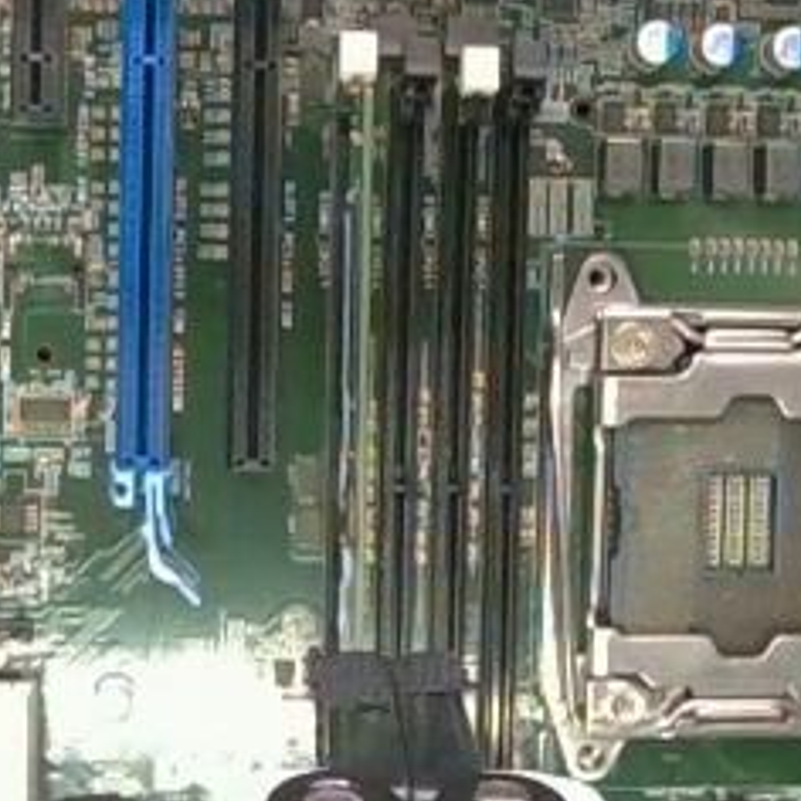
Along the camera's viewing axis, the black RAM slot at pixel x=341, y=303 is 26 centimeters out.
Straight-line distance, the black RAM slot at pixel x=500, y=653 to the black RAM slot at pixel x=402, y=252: 8 centimeters.
